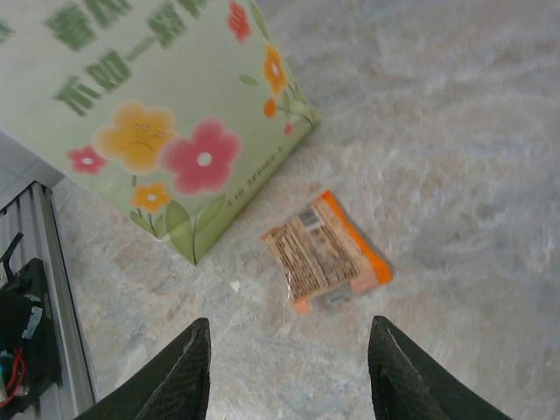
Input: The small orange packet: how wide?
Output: 6.7 centimetres
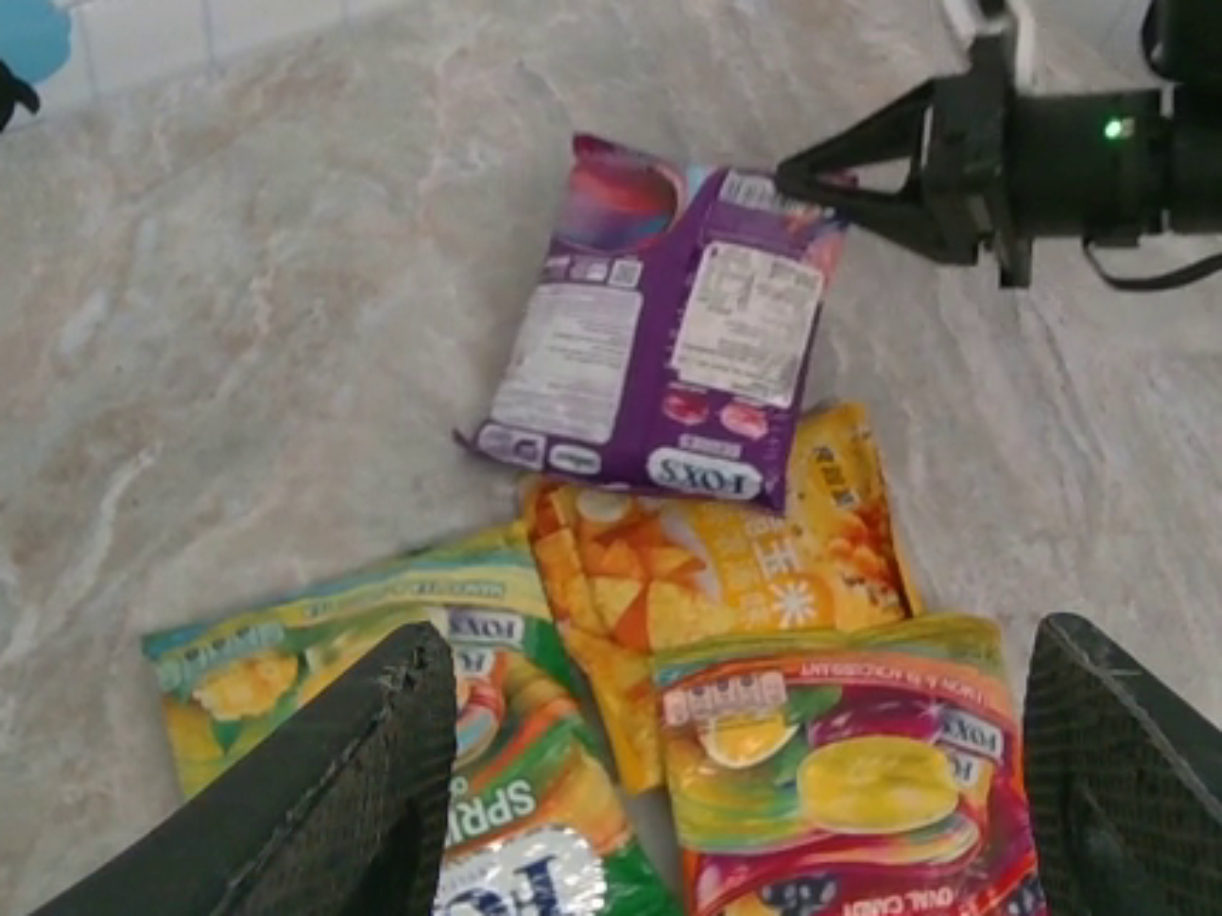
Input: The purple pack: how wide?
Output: 11.5 centimetres
